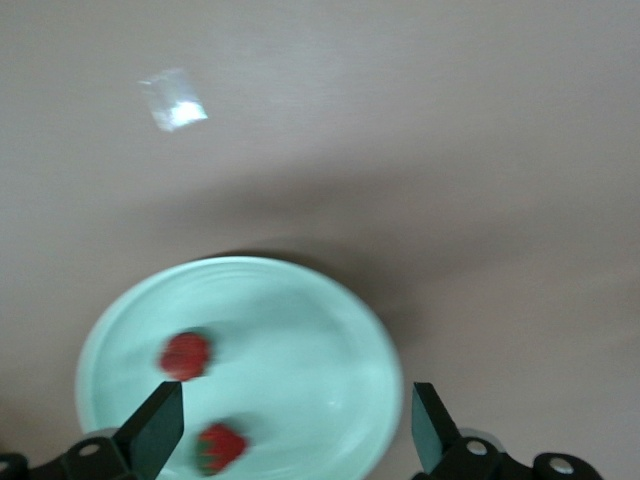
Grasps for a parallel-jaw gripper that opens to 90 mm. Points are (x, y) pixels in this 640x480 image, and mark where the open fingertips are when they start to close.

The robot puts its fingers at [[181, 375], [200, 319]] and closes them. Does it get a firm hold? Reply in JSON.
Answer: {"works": true}

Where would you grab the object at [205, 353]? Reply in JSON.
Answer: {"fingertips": [[150, 366], [226, 331]]}

